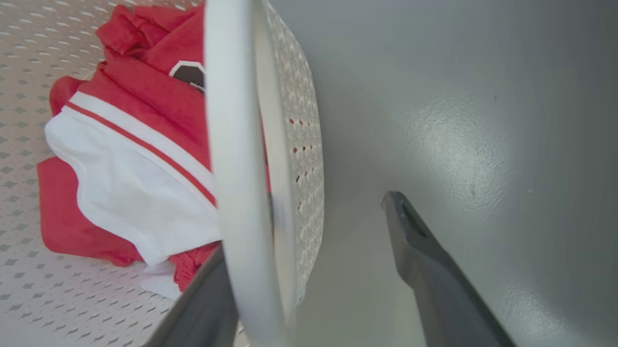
Estimate the camera's range to the point at (201, 211). Reply in plain English.
Answer: Along the camera's viewing axis, the point at (201, 211) is 6.7 inches out.
Any idea how far the point at (201, 211) is from the point at (19, 62)? Reply in plain English.
Answer: A straight line from the point at (201, 211) to the point at (19, 62) would be 7.4 inches long.
If you measured from the camera, would the point at (34, 275) or the point at (179, 54) be closer? Reply in plain English.
Answer: Of the point at (34, 275) and the point at (179, 54), the one in front from the camera's view is the point at (179, 54).
Between the point at (174, 107) and the point at (34, 275), how far is it? Reply in plain English.
Answer: Taking depth into account, the point at (34, 275) and the point at (174, 107) are 7.6 inches apart.
What's the depth to the point at (63, 328)? Reply in plain English.
Answer: Looking through the camera, the point at (63, 328) is about 7.9 inches away.
distance camera the point at (174, 107)
Reply in plain English.
Answer: The scene depth at the point at (174, 107) is 7.0 inches.
